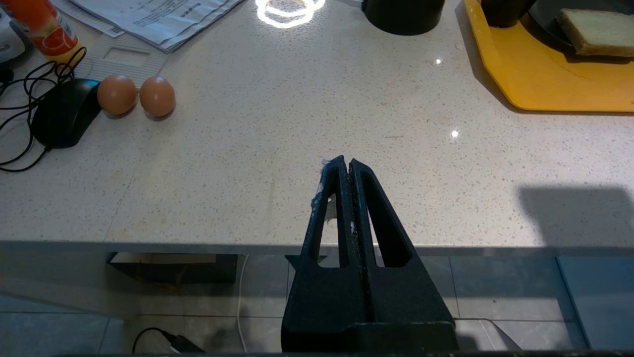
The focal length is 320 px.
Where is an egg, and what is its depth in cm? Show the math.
Location: (157, 98)
Endpoints: (145, 109), (170, 84)
Size in pixels = sqrt((170 - 145)**2 + (109 - 84)**2) = 35 px
Actual size ~ 4.9 cm
Depth = focal length * actual size / size in pixels = 320 * 4.9 / 35 = 44.8 cm
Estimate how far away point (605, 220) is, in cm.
38.0
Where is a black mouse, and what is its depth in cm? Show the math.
Location: (69, 108)
Endpoints: (42, 144), (89, 79)
Size in pixels = sqrt((89 - 42)**2 + (144 - 79)**2) = 80 px
Actual size ~ 11.1 cm
Depth = focal length * actual size / size in pixels = 320 * 11.1 / 80 = 44.4 cm
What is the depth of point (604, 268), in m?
1.101
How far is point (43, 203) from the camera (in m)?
0.393
